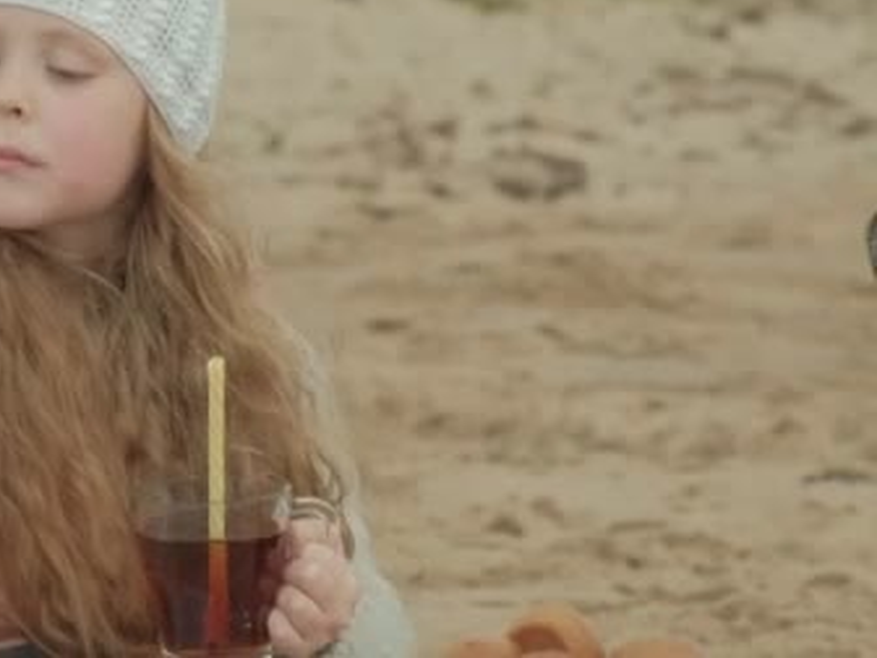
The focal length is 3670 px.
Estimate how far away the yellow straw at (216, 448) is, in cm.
303.7
